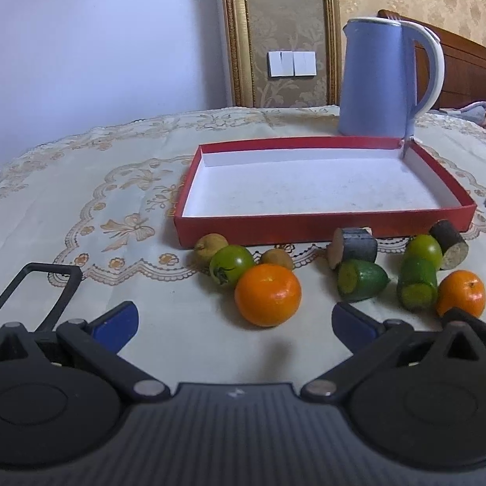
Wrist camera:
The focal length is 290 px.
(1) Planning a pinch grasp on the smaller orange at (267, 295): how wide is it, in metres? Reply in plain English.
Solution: Measured across, the smaller orange at (267, 295) comes to 0.045 m.
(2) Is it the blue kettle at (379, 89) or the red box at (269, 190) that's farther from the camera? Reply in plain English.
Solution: Measured from the camera, the farther of the blue kettle at (379, 89) and the red box at (269, 190) is the blue kettle.
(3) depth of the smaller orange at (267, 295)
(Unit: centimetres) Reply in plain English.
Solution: The z-distance from the camera to the smaller orange at (267, 295) is 18.7 cm.
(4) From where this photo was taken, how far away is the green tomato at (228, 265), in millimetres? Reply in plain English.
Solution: The green tomato at (228, 265) sits 215 mm from the camera.
